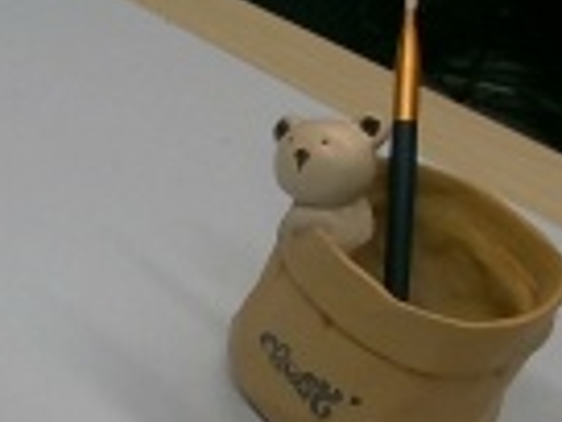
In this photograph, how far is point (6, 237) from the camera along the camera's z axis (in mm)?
350

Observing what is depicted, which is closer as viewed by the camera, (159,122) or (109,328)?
(109,328)

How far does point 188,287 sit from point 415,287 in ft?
0.28

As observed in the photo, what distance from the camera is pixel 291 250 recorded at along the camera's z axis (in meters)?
0.27

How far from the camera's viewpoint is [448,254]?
306 millimetres

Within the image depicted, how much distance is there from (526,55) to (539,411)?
2.02 metres

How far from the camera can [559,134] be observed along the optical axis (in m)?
2.01

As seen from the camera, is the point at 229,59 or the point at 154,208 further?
the point at 229,59

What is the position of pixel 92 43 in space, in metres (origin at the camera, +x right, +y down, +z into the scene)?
(-0.105, -0.094, 0.499)

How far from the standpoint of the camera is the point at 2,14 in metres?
0.51

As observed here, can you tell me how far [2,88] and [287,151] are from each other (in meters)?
0.24

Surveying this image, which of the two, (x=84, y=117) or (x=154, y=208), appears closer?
(x=154, y=208)

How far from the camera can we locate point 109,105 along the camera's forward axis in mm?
450

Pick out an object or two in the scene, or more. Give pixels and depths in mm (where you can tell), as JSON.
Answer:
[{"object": "dark pencil", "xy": [402, 151]}, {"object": "pot", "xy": [394, 357], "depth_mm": 251}]

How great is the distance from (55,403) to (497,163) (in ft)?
0.99

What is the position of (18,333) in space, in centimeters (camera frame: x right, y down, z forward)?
(-9.3, 4.3, 30.8)

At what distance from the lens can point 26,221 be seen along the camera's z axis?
36.1 cm

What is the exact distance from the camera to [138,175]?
403 mm
